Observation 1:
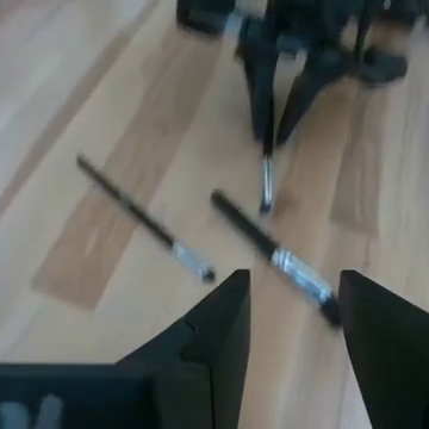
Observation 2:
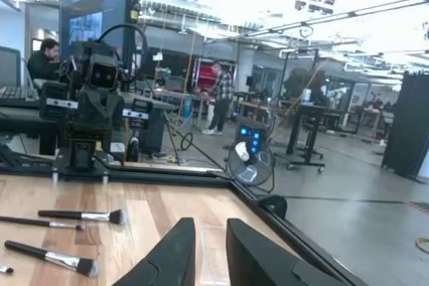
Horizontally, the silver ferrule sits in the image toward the left.
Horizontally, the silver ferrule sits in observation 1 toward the right.
